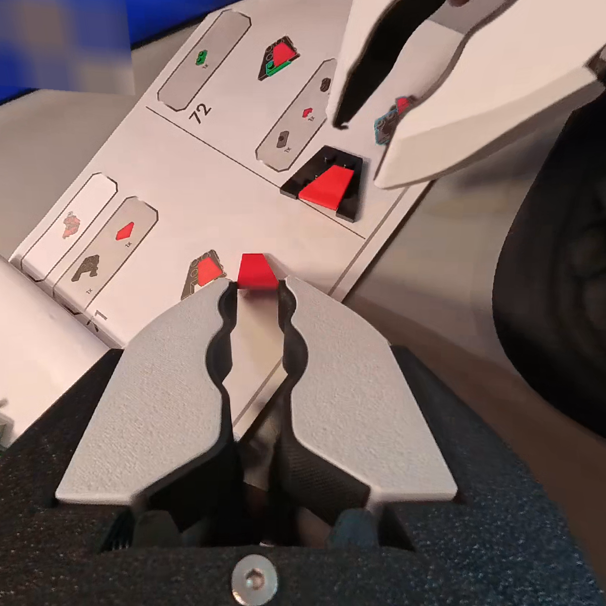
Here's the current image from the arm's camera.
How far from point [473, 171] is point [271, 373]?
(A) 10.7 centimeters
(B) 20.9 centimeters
A
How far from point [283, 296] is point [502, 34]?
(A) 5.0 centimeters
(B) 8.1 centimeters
B
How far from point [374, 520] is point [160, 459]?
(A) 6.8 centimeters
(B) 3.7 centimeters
B
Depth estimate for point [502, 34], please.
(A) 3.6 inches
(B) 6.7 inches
A
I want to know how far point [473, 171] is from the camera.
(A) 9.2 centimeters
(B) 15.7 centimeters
B
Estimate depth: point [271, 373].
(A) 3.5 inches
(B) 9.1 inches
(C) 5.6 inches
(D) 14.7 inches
C
